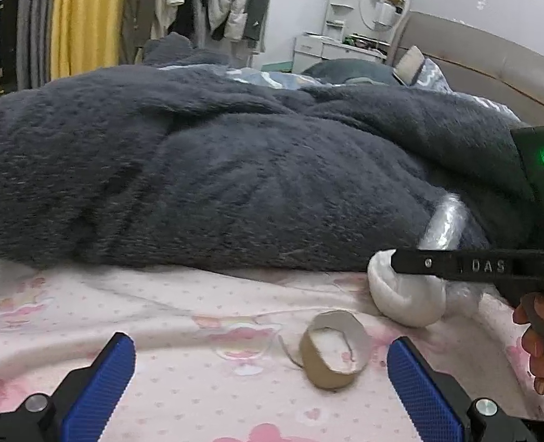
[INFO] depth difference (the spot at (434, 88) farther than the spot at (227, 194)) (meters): 1.062
